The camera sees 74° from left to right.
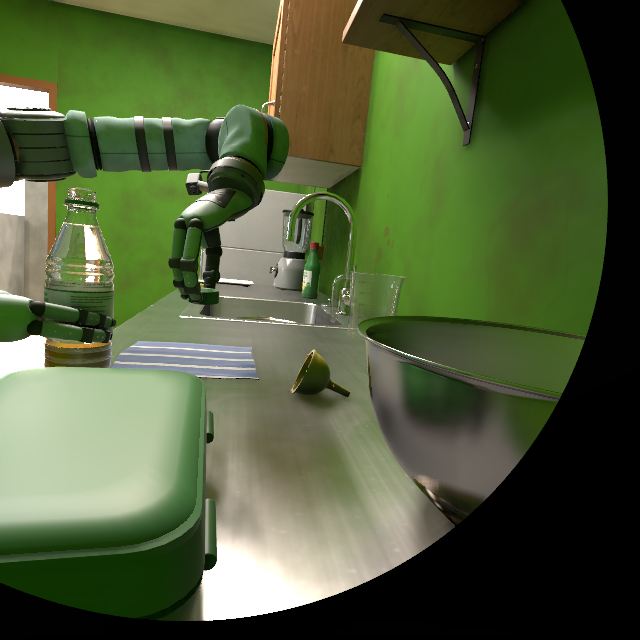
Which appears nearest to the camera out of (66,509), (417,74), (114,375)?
(66,509)

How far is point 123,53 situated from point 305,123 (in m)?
2.234

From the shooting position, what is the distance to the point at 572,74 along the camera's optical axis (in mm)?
561

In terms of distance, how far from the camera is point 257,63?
3.074 metres

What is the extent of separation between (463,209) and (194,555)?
78.8cm

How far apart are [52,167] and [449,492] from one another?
2.390ft

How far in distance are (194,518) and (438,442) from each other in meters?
0.128

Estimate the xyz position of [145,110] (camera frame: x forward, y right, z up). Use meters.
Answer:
(2.993, -1.227, 1.473)

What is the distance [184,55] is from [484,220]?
3060 millimetres

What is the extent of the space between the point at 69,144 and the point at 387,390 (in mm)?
686

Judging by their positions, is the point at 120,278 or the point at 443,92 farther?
the point at 120,278

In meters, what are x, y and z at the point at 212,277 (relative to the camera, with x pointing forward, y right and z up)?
(0.470, -0.119, 0.047)

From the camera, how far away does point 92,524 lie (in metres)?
0.144

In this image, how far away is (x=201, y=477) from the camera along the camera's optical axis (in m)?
0.190

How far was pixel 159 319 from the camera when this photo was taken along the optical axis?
0.930 m

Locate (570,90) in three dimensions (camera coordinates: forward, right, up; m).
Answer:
(0.562, 0.331, 0.303)

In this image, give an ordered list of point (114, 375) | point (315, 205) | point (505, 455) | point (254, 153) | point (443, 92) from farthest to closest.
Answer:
point (315, 205) → point (443, 92) → point (254, 153) → point (114, 375) → point (505, 455)

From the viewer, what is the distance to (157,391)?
0.901ft

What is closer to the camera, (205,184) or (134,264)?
(205,184)

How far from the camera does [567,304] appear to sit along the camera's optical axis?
54.0 centimetres

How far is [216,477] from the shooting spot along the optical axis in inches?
12.57

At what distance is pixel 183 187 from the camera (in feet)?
10.234

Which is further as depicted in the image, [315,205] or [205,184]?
[315,205]
